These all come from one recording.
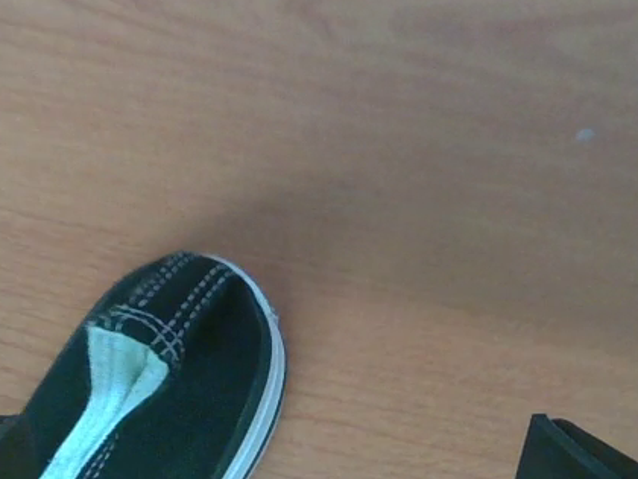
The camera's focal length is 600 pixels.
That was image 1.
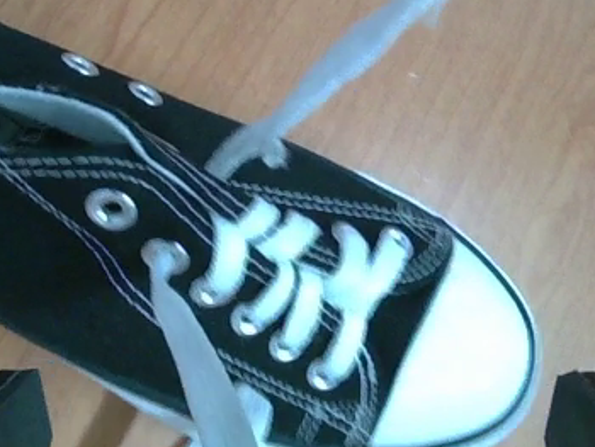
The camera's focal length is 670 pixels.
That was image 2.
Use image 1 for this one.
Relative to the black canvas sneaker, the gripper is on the right.
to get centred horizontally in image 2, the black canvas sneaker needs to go right.
